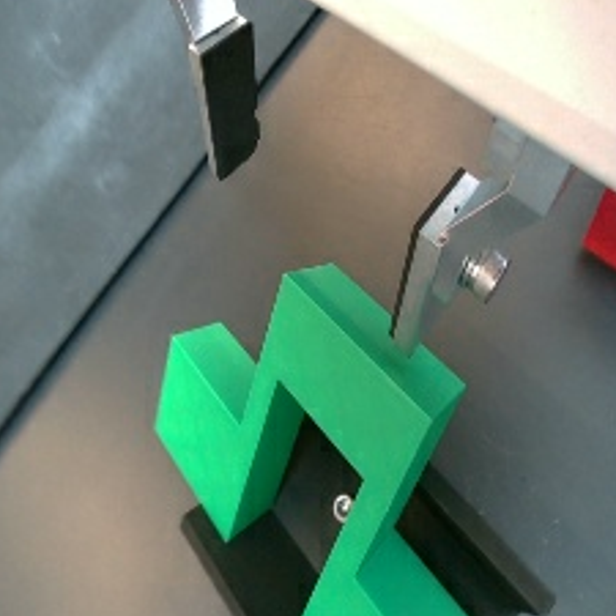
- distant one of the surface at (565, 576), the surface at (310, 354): surface at (565, 576)
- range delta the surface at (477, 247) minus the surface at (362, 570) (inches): -1.7
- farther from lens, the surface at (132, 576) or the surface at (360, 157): surface at (360, 157)
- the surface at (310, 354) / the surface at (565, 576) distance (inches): 5.2
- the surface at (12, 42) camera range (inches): 10.2
